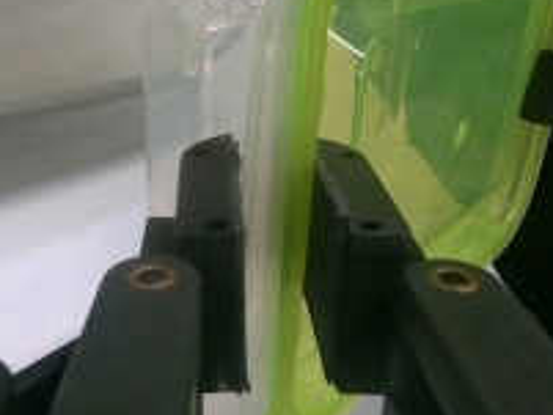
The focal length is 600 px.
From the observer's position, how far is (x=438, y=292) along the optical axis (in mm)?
74

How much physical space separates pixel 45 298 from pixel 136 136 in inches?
4.56

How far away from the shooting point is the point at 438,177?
20.7 centimetres

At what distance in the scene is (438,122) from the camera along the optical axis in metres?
0.197

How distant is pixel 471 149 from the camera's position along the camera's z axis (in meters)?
0.208

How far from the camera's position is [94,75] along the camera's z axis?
0.322 metres

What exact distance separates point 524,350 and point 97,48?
1.032ft

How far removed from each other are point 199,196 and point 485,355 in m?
0.045

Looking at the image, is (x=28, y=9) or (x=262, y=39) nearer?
(x=262, y=39)

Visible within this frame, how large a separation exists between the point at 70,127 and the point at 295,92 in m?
0.249

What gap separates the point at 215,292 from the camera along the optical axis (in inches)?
3.24

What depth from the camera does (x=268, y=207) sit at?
9.7cm

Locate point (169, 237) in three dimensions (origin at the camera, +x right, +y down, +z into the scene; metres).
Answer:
(-0.016, 0.004, 0.088)

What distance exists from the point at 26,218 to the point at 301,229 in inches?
8.50

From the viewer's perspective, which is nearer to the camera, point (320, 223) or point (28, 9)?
point (320, 223)

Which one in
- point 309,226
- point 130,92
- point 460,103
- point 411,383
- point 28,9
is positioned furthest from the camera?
point 130,92

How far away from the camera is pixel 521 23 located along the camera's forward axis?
19.7 centimetres

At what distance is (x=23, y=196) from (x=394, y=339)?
0.241 meters

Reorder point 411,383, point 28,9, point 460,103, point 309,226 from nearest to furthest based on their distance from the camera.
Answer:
point 411,383, point 309,226, point 460,103, point 28,9

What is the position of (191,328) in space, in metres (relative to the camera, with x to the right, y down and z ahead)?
(-0.009, 0.013, 0.065)

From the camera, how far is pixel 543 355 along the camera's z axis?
0.063 m

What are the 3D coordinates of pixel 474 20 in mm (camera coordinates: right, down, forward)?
(59, -56, 184)

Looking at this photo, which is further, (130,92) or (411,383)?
(130,92)
